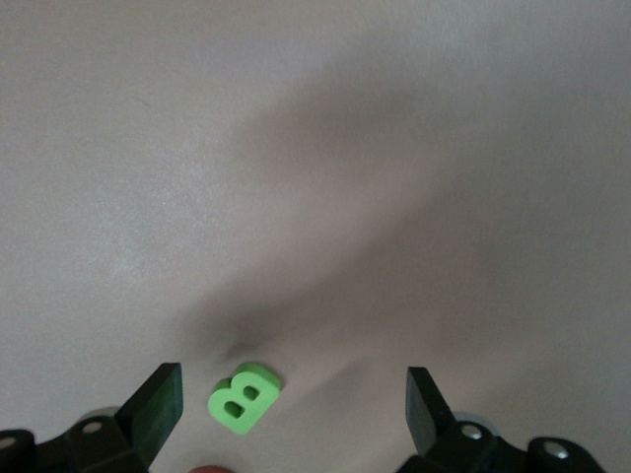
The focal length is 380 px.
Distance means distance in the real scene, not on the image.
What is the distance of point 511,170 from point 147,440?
0.174 meters

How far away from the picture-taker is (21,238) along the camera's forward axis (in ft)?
0.547

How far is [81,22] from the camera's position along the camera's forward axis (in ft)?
0.494

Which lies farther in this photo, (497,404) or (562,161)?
(497,404)

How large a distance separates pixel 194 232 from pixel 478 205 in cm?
12.6

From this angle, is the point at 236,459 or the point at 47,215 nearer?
the point at 47,215

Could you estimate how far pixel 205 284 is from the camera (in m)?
0.173

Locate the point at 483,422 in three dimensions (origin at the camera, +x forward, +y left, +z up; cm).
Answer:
(18.9, -8.2, -9.1)

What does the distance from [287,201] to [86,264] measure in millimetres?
95

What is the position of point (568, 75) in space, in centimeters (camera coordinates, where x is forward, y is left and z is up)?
(16.0, -10.5, 7.0)

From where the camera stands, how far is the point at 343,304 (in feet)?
0.579

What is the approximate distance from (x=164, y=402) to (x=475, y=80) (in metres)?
0.175

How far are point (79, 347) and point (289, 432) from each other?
0.108m

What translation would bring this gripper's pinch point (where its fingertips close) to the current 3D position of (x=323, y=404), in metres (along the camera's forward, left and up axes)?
(0.022, -0.013, -0.018)

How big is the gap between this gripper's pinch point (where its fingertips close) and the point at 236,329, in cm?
3.7

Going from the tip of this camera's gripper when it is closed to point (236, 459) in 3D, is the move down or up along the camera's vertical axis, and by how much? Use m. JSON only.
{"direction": "down", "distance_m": 0.048}

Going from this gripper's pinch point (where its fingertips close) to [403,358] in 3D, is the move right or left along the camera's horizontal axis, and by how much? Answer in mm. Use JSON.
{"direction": "right", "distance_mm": 51}

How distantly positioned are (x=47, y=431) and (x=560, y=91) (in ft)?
0.930

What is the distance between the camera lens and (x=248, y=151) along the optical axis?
16.2 centimetres

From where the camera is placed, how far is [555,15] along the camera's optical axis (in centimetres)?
15.5

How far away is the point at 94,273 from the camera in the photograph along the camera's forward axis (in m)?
0.171

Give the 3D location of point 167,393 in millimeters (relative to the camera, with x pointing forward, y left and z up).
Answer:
(136, 54, -55)

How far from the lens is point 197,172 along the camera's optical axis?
16.3 centimetres

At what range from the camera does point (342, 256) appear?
0.564 ft

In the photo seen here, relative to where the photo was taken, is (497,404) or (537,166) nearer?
(537,166)
